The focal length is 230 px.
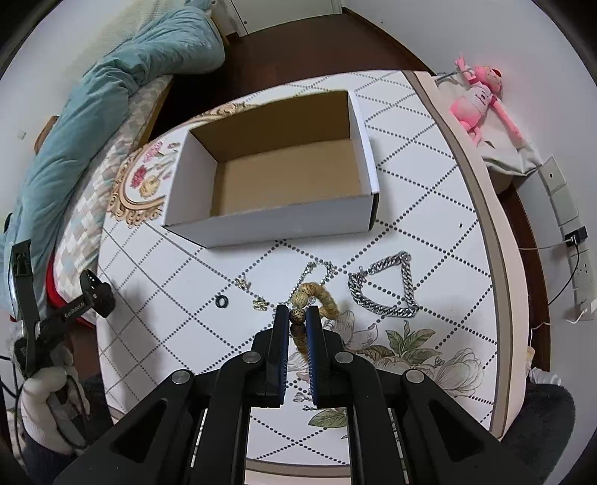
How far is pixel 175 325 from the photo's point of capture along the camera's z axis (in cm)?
22.9

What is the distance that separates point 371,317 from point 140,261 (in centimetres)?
29.4

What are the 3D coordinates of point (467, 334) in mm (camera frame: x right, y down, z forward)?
(157, 75, 159)

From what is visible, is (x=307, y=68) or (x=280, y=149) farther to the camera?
(x=307, y=68)

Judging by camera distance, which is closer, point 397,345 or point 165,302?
point 397,345

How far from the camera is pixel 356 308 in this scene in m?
0.192

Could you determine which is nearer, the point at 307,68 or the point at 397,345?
the point at 397,345

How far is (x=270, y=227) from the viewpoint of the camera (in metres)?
0.187

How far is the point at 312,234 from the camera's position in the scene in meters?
0.208

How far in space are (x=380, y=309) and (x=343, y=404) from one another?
13.3cm

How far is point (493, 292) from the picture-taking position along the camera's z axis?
161mm

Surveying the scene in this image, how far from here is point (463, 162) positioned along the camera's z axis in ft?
0.653

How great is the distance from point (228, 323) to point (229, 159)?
194mm

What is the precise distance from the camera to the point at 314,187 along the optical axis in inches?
8.94

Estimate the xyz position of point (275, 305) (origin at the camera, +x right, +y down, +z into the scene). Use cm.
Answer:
(-2.0, 4.8, 21.1)

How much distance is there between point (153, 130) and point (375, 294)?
0.894 m

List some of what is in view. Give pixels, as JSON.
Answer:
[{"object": "thick silver chain", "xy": [388, 289]}, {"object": "pink plush toy", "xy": [481, 101]}, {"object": "black ring", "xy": [222, 301]}, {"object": "tan beaded bracelet", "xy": [321, 297]}, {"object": "teal duvet", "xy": [112, 86]}, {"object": "thin chain", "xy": [317, 274]}]

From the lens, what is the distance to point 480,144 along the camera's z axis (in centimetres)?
41.3
